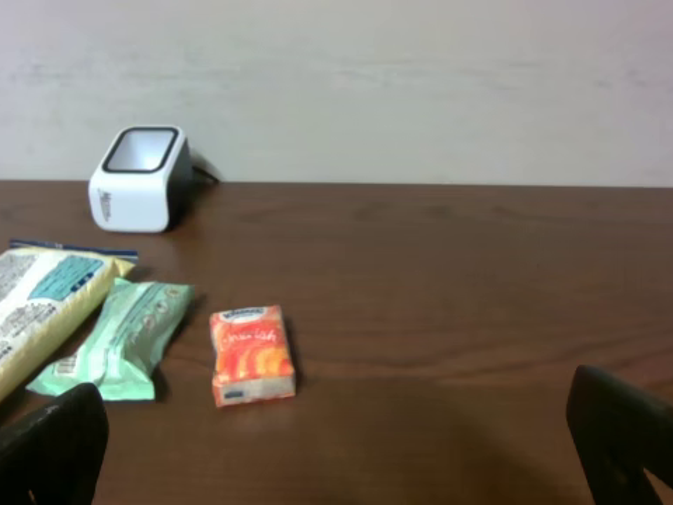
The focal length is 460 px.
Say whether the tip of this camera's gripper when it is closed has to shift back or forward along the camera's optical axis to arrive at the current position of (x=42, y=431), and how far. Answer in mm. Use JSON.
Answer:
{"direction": "back", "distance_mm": 21}

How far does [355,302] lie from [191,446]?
0.580ft

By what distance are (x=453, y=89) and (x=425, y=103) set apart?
36 mm

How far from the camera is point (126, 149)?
0.515 metres

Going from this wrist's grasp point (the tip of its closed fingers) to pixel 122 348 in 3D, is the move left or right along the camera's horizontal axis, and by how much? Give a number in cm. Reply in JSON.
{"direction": "left", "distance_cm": 13.8}

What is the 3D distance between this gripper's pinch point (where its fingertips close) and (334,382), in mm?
230

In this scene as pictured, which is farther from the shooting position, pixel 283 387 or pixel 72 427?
pixel 283 387

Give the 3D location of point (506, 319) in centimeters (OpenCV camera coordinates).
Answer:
(13.9, 5.4, 37.3)

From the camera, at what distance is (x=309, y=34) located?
1.710 ft

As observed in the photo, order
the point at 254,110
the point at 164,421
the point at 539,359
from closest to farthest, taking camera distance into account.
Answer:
the point at 164,421 → the point at 539,359 → the point at 254,110

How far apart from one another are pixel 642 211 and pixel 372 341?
39.8 cm

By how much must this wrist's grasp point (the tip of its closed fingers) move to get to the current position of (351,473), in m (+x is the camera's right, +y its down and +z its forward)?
(0.011, 0.091, 0.164)

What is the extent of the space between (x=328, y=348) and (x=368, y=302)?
0.217 feet

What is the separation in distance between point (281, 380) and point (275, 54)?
1.313 feet

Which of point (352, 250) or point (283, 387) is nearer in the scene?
point (283, 387)

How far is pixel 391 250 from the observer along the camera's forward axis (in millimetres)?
467

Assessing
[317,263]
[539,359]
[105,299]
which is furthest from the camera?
[317,263]

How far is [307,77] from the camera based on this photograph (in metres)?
0.546

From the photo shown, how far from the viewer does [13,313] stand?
12.80 inches

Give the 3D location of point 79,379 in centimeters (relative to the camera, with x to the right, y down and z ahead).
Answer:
(-16.6, 8.2, 28.8)

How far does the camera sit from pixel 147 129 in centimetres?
53.3

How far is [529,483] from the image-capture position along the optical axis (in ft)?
0.832

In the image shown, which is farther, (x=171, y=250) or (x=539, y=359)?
(x=171, y=250)

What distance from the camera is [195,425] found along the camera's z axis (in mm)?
285

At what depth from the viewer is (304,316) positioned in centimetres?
37.8

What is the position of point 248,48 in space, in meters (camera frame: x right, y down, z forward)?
(-0.104, -0.241, 0.532)

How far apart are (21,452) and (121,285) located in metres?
0.323
